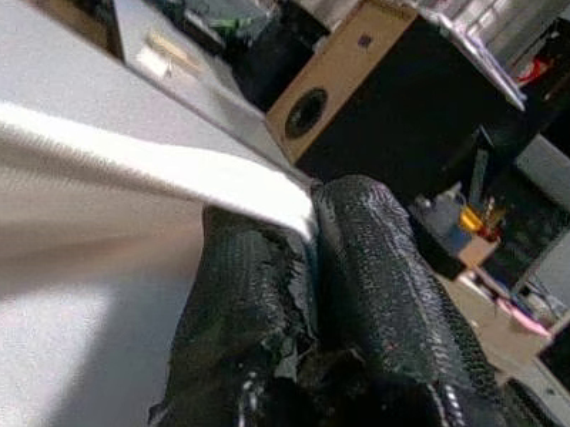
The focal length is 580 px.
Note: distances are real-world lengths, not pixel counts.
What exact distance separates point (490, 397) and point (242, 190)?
0.039 m

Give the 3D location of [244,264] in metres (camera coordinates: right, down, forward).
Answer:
(-0.005, 0.006, 0.068)

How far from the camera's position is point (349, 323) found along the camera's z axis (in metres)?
0.063

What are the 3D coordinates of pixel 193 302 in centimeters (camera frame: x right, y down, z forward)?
(-1.1, 1.1, 6.8)

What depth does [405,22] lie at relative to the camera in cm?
92.5

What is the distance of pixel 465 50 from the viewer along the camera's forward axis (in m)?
0.956

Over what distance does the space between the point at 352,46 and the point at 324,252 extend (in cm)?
100.6

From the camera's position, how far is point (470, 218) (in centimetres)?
121.9

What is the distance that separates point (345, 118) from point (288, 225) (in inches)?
35.75

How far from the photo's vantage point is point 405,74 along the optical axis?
952 mm

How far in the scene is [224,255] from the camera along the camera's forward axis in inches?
2.77

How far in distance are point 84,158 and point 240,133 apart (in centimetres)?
85.4

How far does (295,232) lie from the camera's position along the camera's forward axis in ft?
0.247

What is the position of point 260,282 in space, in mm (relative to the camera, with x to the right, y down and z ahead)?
(-3, 8, 65)

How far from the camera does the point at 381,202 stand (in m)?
0.079

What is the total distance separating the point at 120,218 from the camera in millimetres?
83
